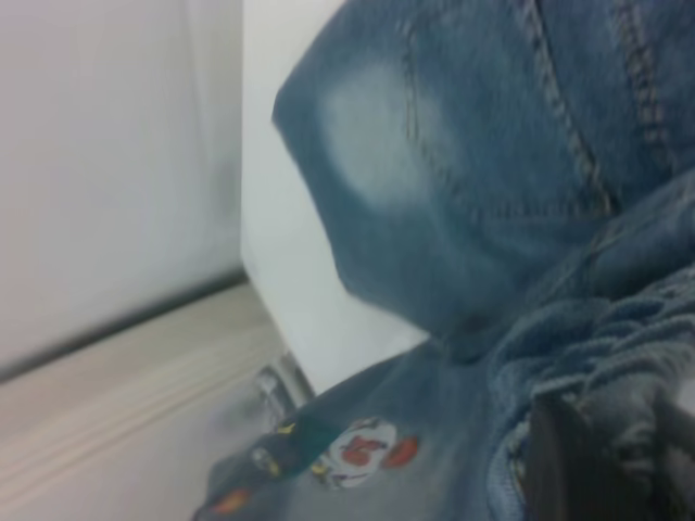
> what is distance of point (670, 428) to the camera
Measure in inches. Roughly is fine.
around 5 in
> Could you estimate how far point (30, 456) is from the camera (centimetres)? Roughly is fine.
around 96 cm
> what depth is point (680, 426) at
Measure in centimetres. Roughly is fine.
around 11 cm
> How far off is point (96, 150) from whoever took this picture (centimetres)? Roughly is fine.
around 68 cm
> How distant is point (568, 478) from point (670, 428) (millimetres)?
around 30 mm
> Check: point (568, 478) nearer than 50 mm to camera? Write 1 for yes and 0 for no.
0
